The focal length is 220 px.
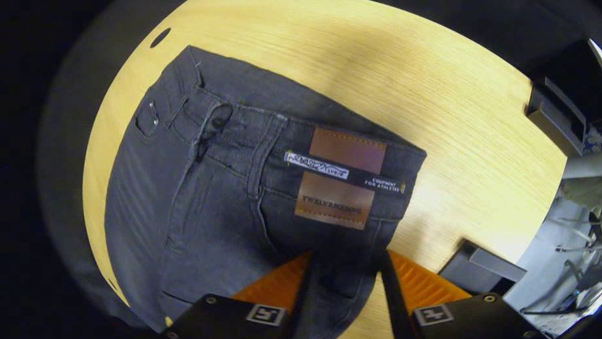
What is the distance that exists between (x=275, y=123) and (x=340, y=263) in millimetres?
120

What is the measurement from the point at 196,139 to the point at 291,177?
0.301ft

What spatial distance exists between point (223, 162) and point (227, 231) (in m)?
0.061

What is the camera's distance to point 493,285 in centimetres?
9.4

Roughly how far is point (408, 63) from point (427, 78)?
20 mm

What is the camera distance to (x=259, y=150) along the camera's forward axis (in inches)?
5.79

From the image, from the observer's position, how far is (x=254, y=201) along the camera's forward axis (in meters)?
0.149

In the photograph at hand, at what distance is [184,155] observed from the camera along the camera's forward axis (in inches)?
6.77

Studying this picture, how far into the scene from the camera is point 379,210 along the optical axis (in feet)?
0.413

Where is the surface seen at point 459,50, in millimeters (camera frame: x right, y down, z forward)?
(128, -120, 115)

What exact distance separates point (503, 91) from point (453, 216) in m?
0.131

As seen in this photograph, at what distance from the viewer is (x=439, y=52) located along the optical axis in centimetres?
12.1

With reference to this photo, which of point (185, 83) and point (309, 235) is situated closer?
point (309, 235)

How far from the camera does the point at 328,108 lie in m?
0.143

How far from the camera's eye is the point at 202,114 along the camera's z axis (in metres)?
0.168

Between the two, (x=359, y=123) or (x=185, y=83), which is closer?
(x=359, y=123)

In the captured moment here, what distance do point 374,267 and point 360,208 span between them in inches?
2.10

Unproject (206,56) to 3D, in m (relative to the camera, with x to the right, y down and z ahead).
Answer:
(-0.114, -0.137, 0.186)

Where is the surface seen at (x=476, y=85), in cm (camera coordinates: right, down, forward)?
(13.4, -7.8, 11.2)

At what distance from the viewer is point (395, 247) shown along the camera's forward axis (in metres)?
0.129

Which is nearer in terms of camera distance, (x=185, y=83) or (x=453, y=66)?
(x=453, y=66)
